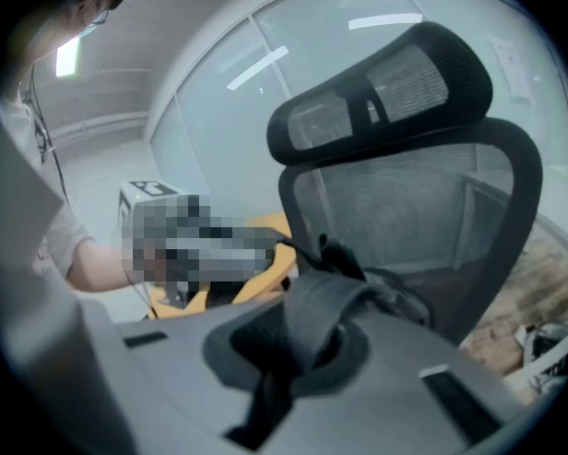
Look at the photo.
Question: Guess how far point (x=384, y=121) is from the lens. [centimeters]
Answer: Approximately 14.6 centimeters.

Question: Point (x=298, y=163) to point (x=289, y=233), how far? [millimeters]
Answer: Approximately 361 millimeters.

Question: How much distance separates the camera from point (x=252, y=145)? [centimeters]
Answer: Approximately 91.1 centimeters.

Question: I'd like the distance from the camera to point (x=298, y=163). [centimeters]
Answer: Approximately 28.4 centimeters.

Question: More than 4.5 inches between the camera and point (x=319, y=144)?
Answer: Yes.

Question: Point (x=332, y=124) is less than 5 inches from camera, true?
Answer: No.

